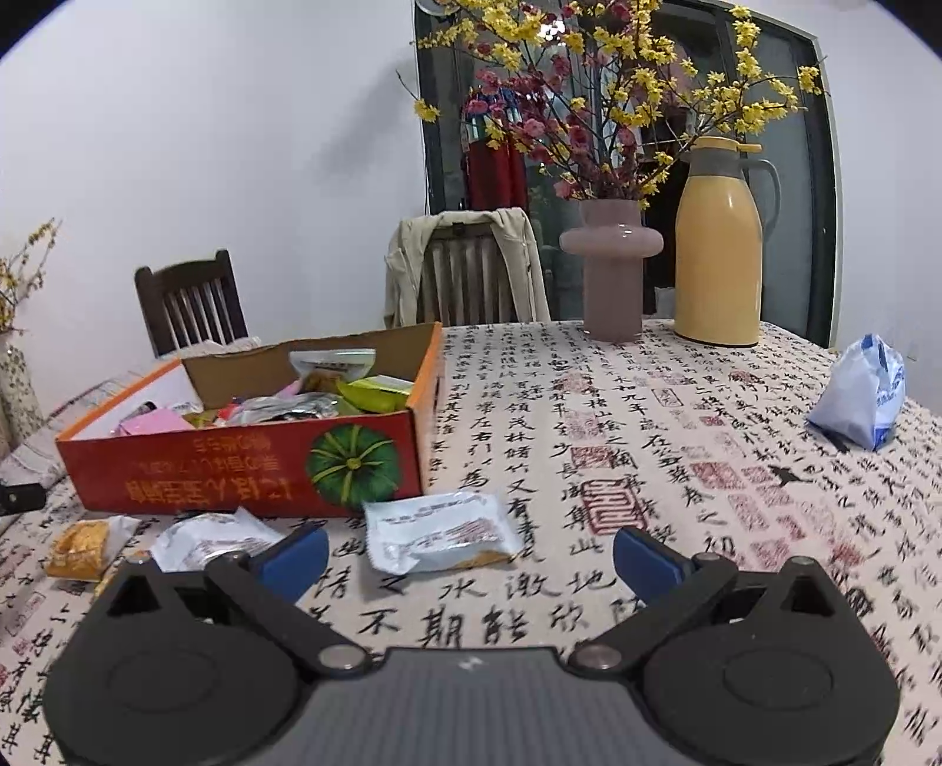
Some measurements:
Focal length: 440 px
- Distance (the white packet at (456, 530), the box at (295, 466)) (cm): 10.2
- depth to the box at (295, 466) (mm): 244
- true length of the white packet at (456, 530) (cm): 7.9
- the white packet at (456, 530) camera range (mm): 228
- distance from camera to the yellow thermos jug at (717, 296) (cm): 52.6
